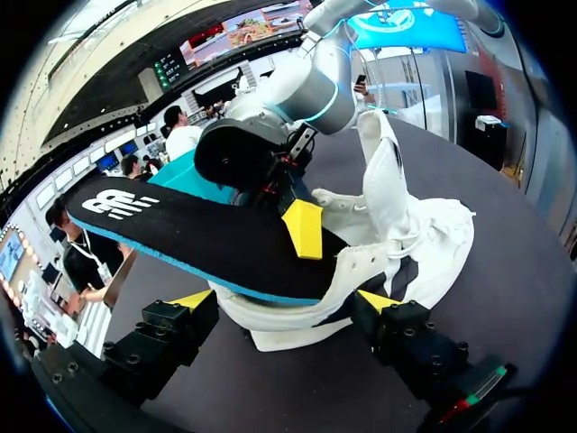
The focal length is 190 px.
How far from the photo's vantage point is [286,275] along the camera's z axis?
0.11m

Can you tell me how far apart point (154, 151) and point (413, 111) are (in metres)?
7.78

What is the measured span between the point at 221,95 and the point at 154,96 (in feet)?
8.96

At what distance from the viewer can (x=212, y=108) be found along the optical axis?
16.503ft

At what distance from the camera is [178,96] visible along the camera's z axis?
5.12 meters

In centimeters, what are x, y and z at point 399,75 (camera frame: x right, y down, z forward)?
(215.4, -277.1, 233.7)

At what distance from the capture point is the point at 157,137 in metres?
5.82

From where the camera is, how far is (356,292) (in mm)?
109

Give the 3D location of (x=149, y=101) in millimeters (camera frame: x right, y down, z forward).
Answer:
(-5201, -4524, 4724)

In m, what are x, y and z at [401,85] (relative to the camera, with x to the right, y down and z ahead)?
(1.352, -1.596, 1.506)

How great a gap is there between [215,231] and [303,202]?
0.06 meters

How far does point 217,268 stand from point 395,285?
128mm

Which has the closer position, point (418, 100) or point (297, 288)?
point (297, 288)

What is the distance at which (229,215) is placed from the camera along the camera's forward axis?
12.3 cm

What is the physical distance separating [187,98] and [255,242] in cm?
777.5

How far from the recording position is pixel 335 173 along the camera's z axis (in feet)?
1.31

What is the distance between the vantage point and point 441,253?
0.13 metres

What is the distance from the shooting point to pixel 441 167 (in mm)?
293

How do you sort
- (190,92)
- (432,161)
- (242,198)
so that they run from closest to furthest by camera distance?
(242,198)
(432,161)
(190,92)

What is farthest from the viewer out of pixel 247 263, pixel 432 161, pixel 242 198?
pixel 432 161

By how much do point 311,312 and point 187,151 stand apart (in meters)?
1.65

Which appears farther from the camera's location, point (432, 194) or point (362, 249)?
point (432, 194)

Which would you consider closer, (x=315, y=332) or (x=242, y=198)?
(x=315, y=332)
